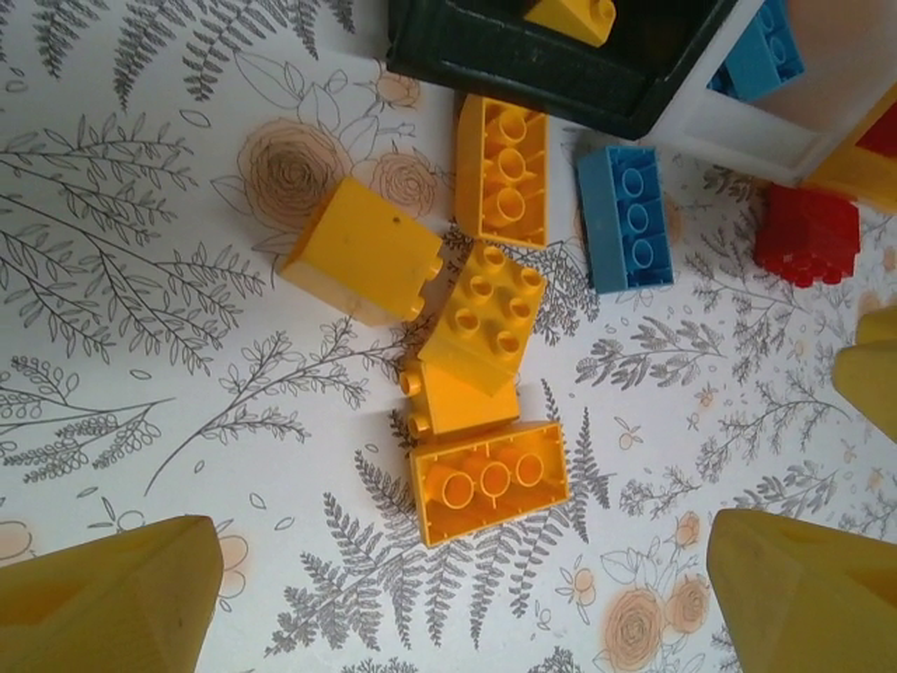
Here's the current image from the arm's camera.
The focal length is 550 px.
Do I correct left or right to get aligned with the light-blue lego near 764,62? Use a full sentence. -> The light-blue lego near 764,62 is positioned to the gripper's right.
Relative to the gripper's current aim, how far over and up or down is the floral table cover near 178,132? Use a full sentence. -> Pointing the fingers straight at the floral table cover calls for a shift of 3.6in left and 2.2in up.
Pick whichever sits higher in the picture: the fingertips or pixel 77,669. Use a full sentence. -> The fingertips are higher in the picture.
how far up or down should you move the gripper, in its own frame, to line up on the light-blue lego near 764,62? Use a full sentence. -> The up/down offset of the light-blue lego near 764,62 from the tool axis, in the gripper's own frame, is 3.0in up.
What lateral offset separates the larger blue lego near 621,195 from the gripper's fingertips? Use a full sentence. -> The sideways correction needed to align the end effector with the larger blue lego near 621,195 is 2.8in right.
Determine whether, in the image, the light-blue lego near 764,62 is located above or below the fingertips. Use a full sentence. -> The light-blue lego near 764,62 appears above the fingertips in the image.
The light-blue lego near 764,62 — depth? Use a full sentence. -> The camera depth at the light-blue lego near 764,62 is 10.1in.
